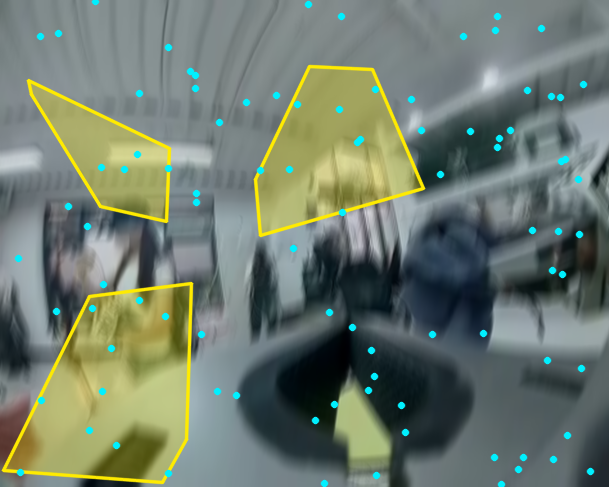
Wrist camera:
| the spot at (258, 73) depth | 1.45 m |
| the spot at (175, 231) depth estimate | 3.57 m |
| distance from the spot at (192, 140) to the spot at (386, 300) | 3.07 m |
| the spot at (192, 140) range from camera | 2.34 m |
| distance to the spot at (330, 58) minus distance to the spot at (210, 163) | -1.75 m |
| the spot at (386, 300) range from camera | 1.68 m |
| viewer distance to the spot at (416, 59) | 1.12 m |
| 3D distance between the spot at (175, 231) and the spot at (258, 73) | 3.24 m |
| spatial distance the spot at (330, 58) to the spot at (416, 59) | 0.81 m |
